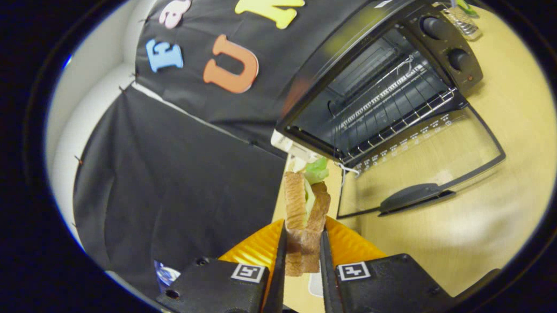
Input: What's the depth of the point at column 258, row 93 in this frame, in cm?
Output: Depth: 78.0cm.
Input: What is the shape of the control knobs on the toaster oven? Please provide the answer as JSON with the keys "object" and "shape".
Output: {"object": "control knobs", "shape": "round"}
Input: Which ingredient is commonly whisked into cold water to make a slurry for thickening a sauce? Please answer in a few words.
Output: Cornstarch (cornflour).
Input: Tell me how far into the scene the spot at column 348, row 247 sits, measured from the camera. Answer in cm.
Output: The depth is 8.8cm.
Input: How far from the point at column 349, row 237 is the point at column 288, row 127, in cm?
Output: It comes to 22.4cm.
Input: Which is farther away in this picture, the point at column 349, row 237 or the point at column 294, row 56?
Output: The farther one is the point at column 294, row 56.
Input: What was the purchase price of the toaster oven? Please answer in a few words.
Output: Cannot be determined from the photo.
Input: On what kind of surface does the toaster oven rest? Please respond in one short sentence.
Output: It rests on a light, wood-coloured tabletop.
